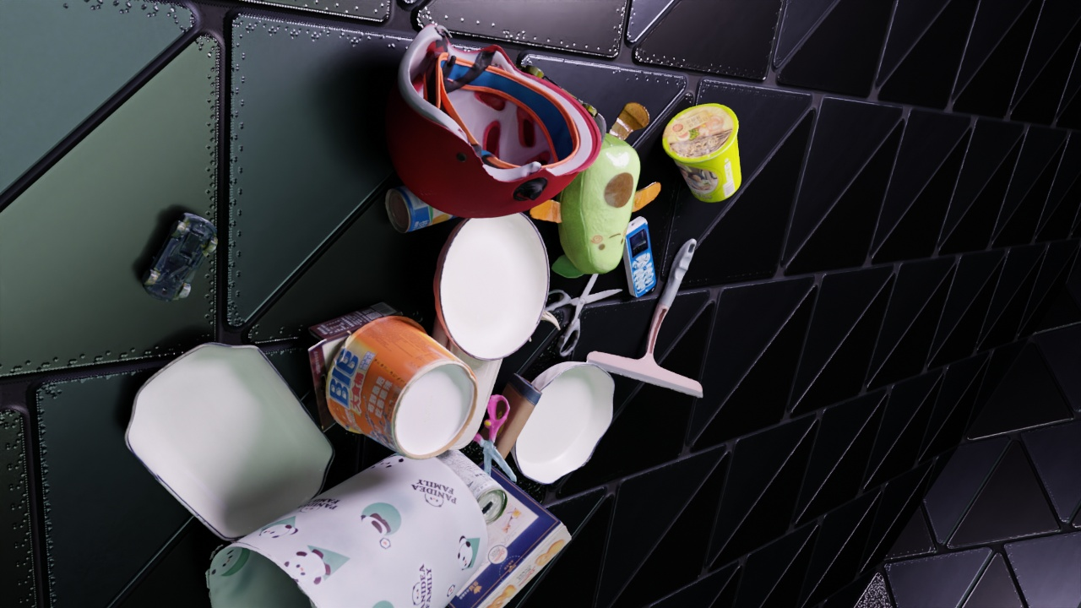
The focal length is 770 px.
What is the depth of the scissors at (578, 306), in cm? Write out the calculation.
Edge pixels: (619, 288), (563, 357)
Real size across the line of sight ~ 13.4 cm
Size in pixels = sqrt((619 - 563)**2 + (357 - 288)**2) = 89 px
Distance from the camera = focal length * real size / size in pixels = 770 * 13.4 / 89 = 115.9 cm
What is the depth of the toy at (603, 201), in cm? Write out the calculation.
Edge pixels: (642, 105), (537, 220)
Real size across the line of sight ~ 21.3 cm
Size in pixels = sqrt((642 - 537)**2 + (220 - 105)**2) = 156 px
Distance from the camera = focal length * real size / size in pixels = 770 * 21.3 / 156 = 105.1 cm
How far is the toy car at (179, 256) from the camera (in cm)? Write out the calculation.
Edge pixels: (206, 218), (159, 299)
Real size across the line of sight ~ 9.1 cm
Size in pixels = sqrt((206 - 159)**2 + (299 - 218)**2) = 94 px
Distance from the camera = focal length * real size / size in pixels = 770 * 9.1 / 94 = 74.5 cm
